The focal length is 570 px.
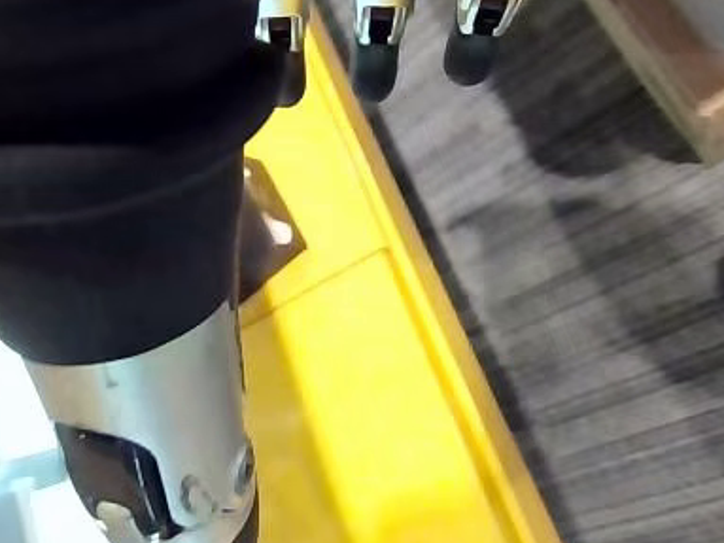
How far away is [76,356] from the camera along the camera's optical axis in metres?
0.06

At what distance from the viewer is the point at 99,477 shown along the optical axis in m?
0.07

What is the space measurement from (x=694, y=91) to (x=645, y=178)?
0.18 meters

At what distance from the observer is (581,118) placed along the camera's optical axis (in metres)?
0.59

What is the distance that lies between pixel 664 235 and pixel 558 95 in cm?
16.9

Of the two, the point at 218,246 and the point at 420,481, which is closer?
the point at 218,246

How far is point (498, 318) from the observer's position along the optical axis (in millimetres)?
633

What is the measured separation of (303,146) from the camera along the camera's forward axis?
0.49 m

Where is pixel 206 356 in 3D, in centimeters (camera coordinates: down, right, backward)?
(1.0, -1.8, -6.5)

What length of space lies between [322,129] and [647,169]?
30.8cm

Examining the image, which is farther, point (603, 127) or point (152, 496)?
point (603, 127)

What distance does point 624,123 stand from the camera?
57.6 cm

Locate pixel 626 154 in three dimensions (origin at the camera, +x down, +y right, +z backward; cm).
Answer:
(-11.3, 24.8, -57.5)

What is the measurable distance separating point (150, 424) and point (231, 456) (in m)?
0.01

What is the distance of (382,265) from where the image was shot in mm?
461

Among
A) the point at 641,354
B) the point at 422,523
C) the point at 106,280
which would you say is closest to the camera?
the point at 106,280

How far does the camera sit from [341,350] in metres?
0.47

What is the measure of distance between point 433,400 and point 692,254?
0.929 ft

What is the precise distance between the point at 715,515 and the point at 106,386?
0.61 m

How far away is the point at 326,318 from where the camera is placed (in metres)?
0.48

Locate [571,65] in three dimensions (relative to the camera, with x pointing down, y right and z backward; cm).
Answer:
(-20.9, 21.0, -59.8)

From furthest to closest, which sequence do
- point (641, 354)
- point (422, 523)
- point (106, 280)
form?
point (641, 354) → point (422, 523) → point (106, 280)

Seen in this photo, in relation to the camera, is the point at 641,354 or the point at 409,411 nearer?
the point at 409,411
